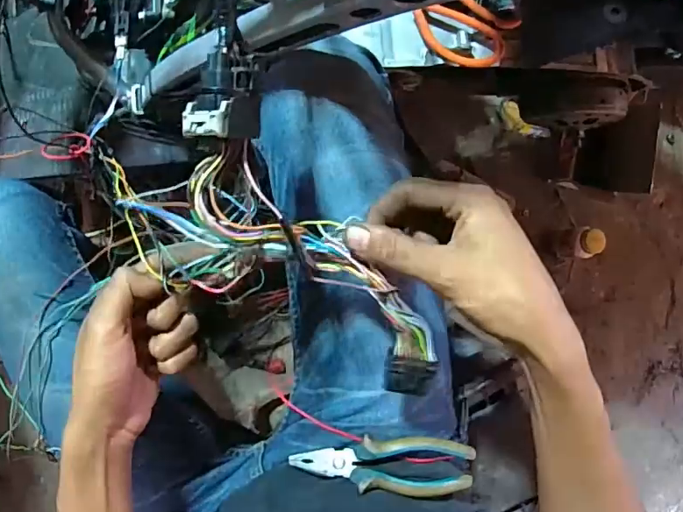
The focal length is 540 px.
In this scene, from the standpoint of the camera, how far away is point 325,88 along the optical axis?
410mm

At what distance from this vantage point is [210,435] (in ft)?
1.62

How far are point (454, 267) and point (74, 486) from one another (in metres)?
0.29

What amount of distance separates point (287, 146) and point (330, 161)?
3.4cm

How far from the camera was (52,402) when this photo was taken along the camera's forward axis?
1.292 ft

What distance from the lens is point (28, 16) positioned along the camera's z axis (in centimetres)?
56.2

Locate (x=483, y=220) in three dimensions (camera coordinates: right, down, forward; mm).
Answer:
(86, -22, 317)

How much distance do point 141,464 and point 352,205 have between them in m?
0.30

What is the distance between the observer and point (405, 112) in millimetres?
810

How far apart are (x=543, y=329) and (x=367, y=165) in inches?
6.83

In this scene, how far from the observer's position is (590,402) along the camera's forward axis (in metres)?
0.31

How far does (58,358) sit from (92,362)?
10.8 cm

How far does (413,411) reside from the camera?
0.44m

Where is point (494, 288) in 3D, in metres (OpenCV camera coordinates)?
(0.087, 0.018, 0.299)

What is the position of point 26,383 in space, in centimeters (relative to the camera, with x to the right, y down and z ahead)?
(-26.0, 10.2, 38.0)

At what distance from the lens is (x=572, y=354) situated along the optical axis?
0.30m

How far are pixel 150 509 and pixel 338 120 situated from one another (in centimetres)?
37.6

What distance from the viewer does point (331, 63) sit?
40.2 cm
